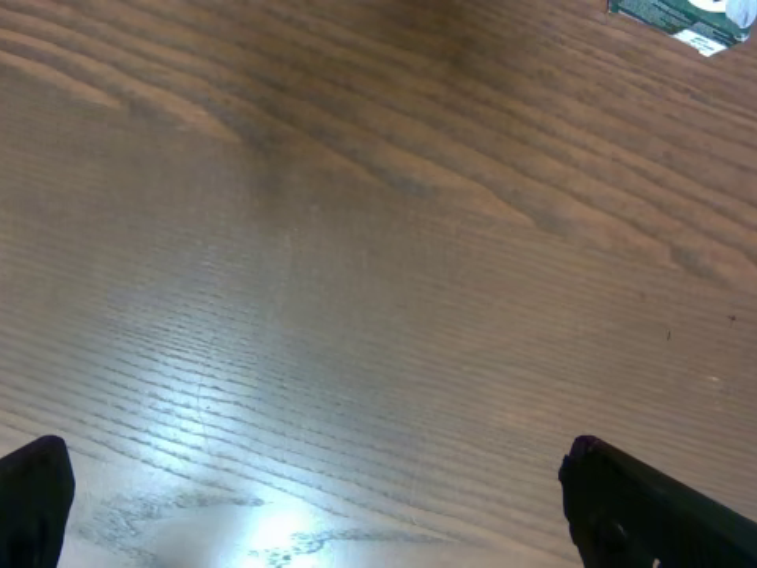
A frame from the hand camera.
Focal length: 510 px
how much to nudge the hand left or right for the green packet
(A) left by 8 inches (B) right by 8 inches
(B) right by 8 inches
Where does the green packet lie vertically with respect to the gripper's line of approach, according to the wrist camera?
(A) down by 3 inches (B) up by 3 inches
(B) up by 3 inches
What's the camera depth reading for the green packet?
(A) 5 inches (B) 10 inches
(B) 10 inches
